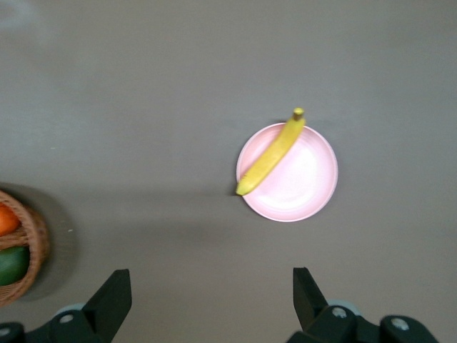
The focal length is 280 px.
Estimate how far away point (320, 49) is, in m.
0.56
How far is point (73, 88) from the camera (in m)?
0.57
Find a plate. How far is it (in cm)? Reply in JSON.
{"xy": [298, 187], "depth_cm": 56.7}
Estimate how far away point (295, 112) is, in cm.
48.7
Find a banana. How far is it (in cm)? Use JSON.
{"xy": [276, 150], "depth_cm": 52.2}
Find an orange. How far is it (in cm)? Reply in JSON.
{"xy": [10, 221], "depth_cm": 53.4}
